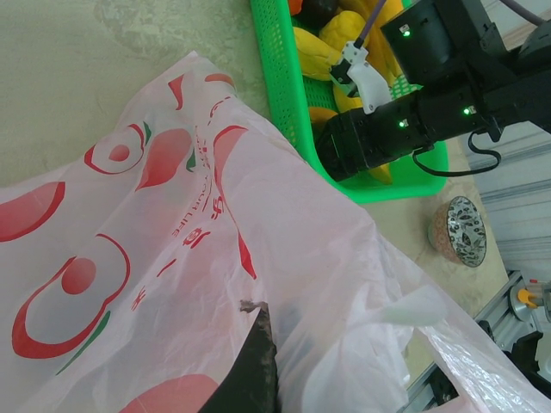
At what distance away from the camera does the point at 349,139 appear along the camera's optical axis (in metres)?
0.35

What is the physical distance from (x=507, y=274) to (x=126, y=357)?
2.673 ft

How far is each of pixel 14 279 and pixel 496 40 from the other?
1.348 feet

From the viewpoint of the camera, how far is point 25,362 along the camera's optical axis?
23.1cm

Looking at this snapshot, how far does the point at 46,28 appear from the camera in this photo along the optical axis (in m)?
0.31

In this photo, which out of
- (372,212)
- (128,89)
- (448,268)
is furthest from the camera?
(448,268)

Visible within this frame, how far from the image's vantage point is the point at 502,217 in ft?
2.44

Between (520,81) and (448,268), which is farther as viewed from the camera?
(448,268)

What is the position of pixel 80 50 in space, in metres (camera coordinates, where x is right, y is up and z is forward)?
(-0.187, 0.151, 0.325)

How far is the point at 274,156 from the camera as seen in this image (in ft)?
0.49

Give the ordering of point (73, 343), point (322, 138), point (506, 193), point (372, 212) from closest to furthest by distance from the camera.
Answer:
1. point (73, 343)
2. point (322, 138)
3. point (372, 212)
4. point (506, 193)

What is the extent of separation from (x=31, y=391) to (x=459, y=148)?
2.549 ft

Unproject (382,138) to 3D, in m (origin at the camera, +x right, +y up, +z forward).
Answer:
(0.115, 0.068, 0.347)

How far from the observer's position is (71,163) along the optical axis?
0.912 ft

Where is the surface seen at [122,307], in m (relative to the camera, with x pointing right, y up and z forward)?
(-0.115, -0.079, 0.256)

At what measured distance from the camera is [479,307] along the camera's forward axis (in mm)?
626

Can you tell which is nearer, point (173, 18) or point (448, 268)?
point (173, 18)

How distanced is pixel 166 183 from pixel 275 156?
6.43 inches

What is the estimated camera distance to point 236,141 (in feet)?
0.55

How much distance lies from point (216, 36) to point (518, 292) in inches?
29.52

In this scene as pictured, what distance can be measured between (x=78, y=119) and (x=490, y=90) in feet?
1.18

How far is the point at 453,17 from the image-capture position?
26.0 cm

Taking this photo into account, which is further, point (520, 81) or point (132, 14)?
point (132, 14)
